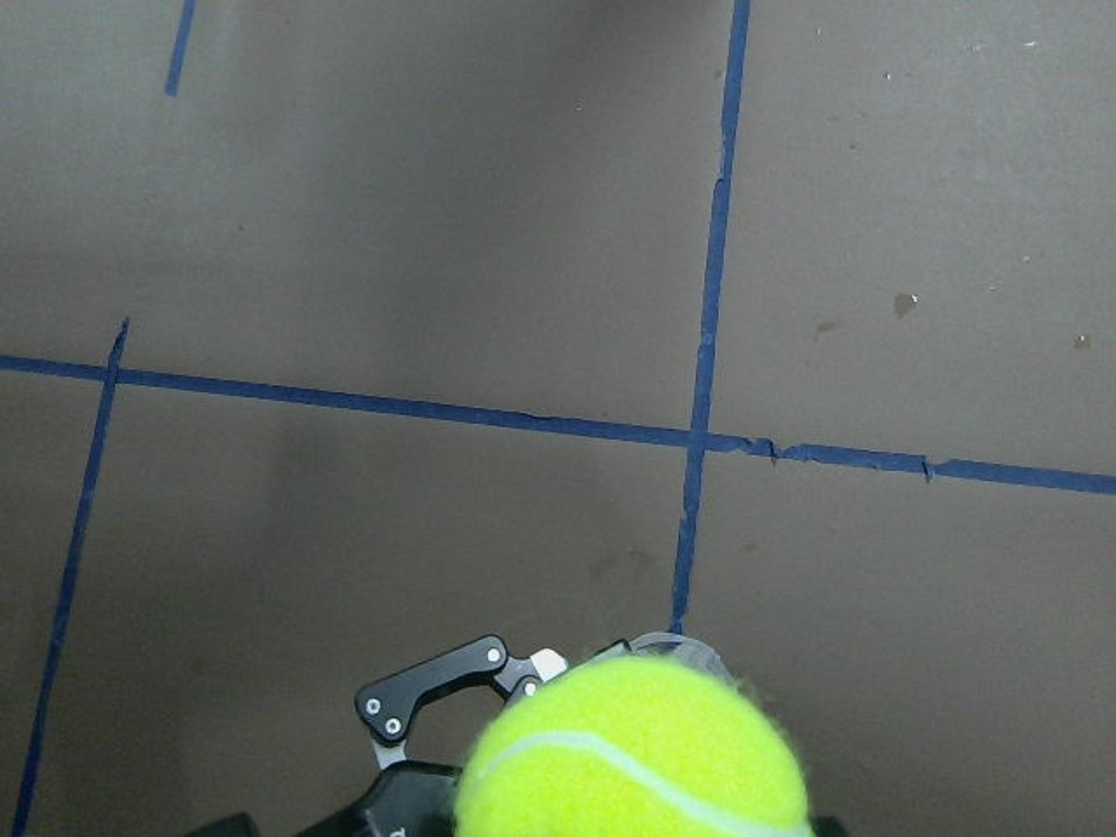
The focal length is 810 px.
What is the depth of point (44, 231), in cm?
58.3
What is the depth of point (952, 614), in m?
0.432
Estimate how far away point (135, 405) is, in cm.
54.7
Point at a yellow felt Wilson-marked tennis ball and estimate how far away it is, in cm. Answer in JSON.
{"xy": [633, 745], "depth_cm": 16.7}
